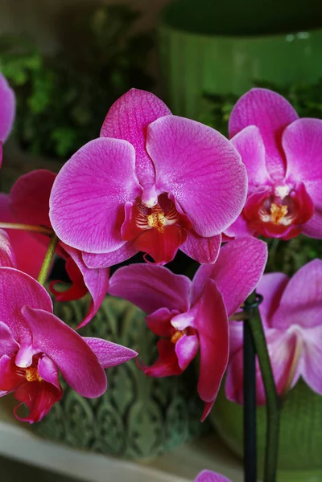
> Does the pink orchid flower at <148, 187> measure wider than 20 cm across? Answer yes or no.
no
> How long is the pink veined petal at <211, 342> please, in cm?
6.7
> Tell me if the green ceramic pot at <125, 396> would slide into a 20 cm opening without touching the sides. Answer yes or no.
yes
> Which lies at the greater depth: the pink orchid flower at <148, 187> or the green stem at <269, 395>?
green stem
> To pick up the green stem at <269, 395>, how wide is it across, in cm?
0.6
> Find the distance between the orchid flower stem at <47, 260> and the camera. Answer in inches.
18.6
